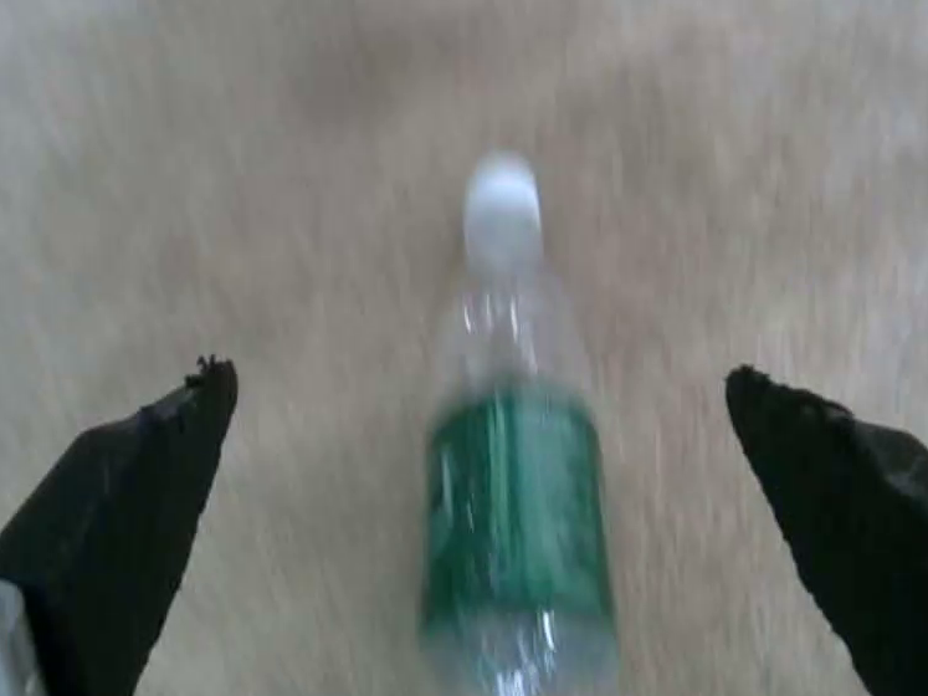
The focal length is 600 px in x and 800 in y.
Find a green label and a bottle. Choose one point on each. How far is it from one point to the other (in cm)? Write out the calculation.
Green label: pixel (516, 525), depth: about 16.4 cm
Bottle: pixel (519, 634), depth: about 15.9 cm
Gap across the image: about 2.1 cm
Depth gap = 16.4 - 15.9 = 0.5 cm
Total distance = sqrt(gap across the image^2 + depth gap^2) = sqrt(2.1^2 + 0.5^2) = 2.2 cm
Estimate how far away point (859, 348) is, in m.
0.273
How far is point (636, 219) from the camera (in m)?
0.293
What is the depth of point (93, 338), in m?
0.242
